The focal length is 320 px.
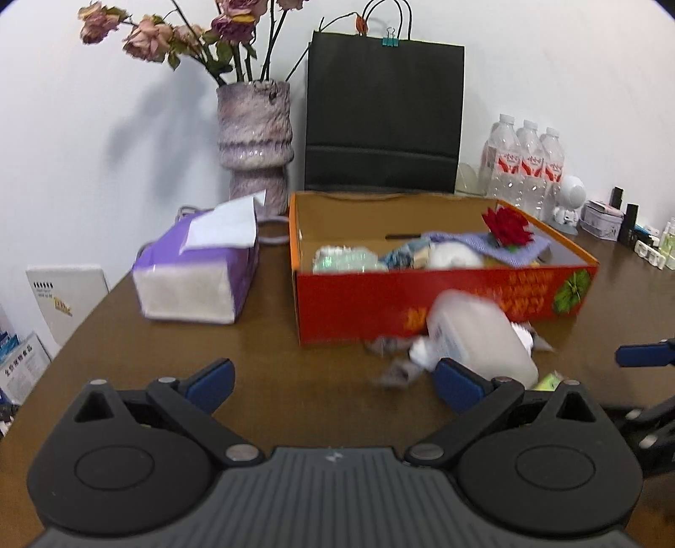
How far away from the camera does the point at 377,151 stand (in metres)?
0.476

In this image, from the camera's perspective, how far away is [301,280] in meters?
0.221

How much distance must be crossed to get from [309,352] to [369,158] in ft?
1.155

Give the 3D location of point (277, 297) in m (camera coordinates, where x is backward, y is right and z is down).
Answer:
(-0.321, -0.060, 0.014)

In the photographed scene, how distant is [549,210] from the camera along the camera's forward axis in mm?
597

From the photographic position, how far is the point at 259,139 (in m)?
0.449

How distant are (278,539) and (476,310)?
0.219 m

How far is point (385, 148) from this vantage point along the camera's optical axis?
47.3cm

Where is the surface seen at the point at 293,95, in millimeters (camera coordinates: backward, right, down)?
(-510, -80, -353)

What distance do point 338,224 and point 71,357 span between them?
0.374 meters

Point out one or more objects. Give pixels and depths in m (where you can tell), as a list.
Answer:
- brown table (169,371)
- red rose (508,225): 0.294 m
- red cardboard box (365,303): 0.238 m
- purple tissue pack (198,269): 0.249 m

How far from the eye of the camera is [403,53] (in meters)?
0.401

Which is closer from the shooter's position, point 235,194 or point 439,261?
point 439,261

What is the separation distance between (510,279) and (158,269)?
1.011ft

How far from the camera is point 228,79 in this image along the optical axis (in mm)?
417

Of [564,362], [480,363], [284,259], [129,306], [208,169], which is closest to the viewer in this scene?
[480,363]

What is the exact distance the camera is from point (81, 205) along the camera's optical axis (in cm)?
60.0

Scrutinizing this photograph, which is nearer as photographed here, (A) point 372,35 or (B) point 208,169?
(A) point 372,35
